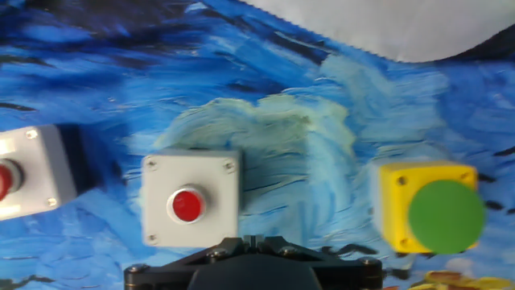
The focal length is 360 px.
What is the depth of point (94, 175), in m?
0.37
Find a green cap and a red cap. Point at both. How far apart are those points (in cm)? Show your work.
Green cap: pixel (426, 207), depth: about 28.4 cm
Red cap: pixel (191, 200), depth: about 27.4 cm
Gap in the image plane: about 18.1 cm
Depth gap = 28.4 - 27.4 = 1.0 cm
Straight-line distance = sqrt(gap in the image plane^2 + depth gap^2) = sqrt(18.1^2 + 1.0^2) = 18.1 cm
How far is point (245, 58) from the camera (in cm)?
35.4
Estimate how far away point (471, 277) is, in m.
0.38
